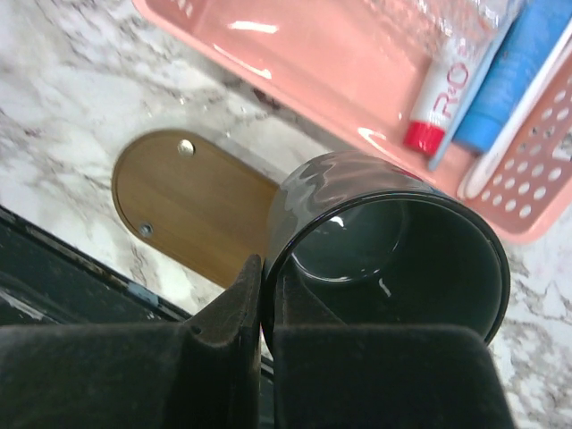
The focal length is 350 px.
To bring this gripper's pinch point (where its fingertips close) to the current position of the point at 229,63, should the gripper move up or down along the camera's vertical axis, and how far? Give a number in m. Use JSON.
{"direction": "up", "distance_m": 0.111}

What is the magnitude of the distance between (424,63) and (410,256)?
17.6cm

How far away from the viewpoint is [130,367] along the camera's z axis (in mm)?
31

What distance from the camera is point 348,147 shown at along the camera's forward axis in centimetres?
29.7

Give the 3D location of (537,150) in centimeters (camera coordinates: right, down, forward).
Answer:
(18.4, -4.9, 25.6)

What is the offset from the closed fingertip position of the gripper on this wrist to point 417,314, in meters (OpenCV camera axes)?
(0.066, 0.026, 0.013)

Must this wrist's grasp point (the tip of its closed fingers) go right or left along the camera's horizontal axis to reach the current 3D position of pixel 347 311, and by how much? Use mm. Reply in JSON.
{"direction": "right", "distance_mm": 36}

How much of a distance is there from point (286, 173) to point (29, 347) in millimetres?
276

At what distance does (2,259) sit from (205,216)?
0.21 m

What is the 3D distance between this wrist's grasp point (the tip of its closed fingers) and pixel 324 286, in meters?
0.06

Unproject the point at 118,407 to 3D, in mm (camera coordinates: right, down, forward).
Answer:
(-14, 16, 29)

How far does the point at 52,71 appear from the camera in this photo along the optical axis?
285 mm

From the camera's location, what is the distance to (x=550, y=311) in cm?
33.2

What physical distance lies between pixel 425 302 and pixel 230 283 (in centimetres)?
18.0

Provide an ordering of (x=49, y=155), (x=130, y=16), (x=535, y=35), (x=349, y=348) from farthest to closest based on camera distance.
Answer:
1. (x=49, y=155)
2. (x=130, y=16)
3. (x=535, y=35)
4. (x=349, y=348)

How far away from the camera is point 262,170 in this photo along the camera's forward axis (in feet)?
0.99

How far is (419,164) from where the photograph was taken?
0.30 meters

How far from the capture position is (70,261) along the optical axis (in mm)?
331

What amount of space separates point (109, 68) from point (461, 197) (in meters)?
0.31

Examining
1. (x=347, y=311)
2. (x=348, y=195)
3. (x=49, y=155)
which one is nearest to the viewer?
(x=348, y=195)

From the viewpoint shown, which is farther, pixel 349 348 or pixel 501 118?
pixel 501 118

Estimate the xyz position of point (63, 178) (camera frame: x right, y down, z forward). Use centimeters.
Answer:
(-20.0, -3.4, 30.8)

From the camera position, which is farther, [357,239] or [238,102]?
[238,102]

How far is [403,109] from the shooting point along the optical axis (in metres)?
0.29

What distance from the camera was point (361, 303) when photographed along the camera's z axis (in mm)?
183

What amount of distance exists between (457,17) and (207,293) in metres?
0.31

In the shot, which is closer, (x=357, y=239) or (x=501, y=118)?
(x=357, y=239)
